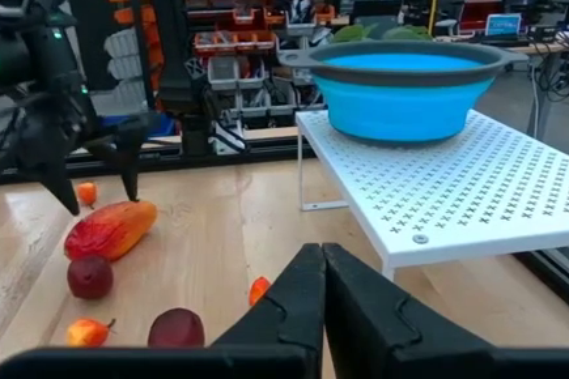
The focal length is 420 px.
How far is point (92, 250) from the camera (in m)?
0.467
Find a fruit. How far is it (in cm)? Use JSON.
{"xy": [114, 226], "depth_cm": 48.6}
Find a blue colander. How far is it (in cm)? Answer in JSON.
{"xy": [402, 86], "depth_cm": 36.2}
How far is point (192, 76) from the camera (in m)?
0.669
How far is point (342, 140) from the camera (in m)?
0.443
